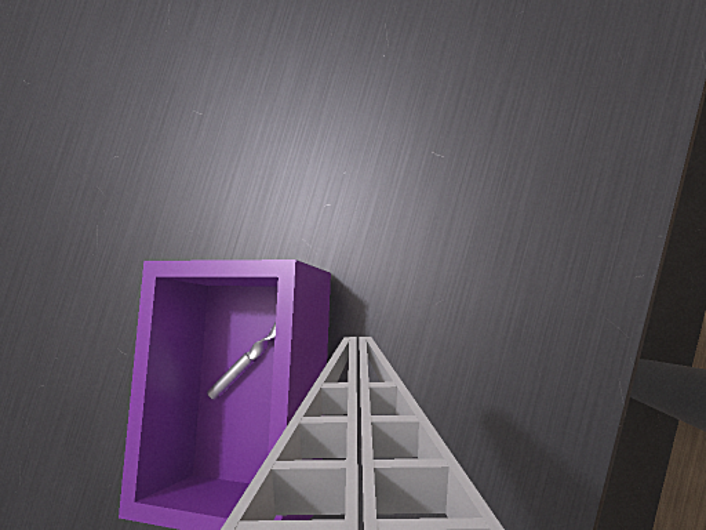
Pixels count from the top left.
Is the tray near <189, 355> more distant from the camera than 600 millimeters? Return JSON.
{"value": false}
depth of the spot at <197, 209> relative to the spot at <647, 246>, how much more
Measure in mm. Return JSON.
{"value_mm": 72}
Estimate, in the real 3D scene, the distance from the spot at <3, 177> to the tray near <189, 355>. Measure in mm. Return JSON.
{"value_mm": 210}
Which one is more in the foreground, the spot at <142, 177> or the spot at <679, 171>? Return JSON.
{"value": "spot at <679, 171>"}
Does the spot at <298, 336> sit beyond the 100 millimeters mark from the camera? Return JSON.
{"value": true}
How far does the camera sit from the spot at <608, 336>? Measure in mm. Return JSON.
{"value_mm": 206}
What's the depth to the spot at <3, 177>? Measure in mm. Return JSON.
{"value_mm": 330}
